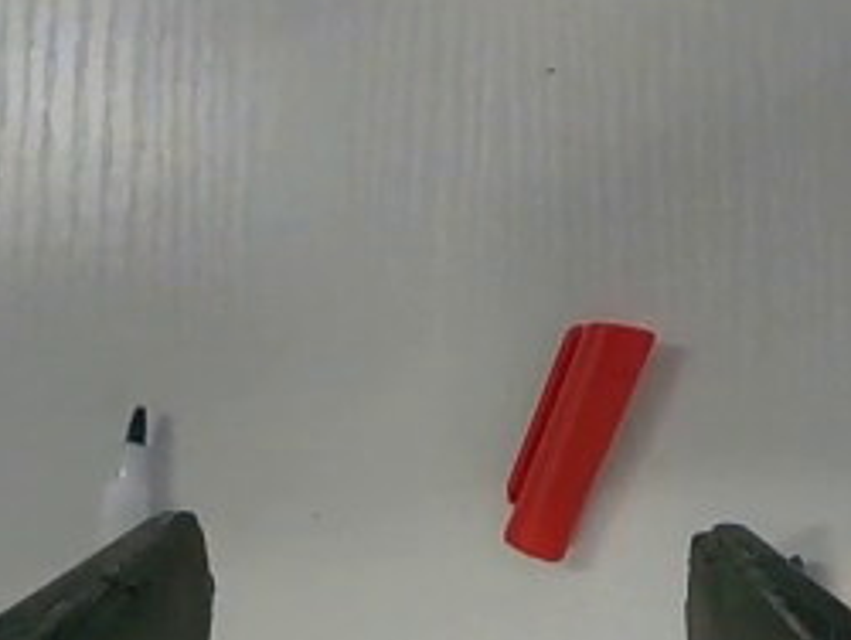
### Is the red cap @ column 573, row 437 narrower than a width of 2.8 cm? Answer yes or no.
yes

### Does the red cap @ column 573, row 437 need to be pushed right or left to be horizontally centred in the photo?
left

